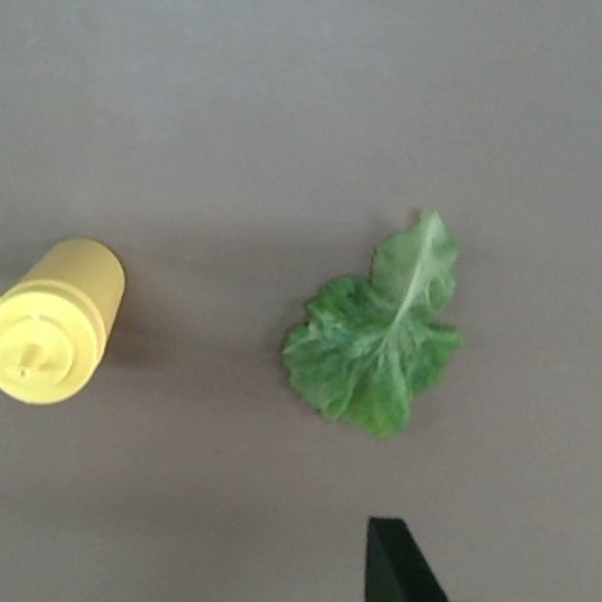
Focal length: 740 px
Is the lettuce leaf narrow enough for the jaws at an opening of 30 cm? Return JSON.
Answer:
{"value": true}
Which side of the lettuce leaf is the yellow bottle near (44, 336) on in the image, left or right? Return JSON.
Answer:
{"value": "left"}
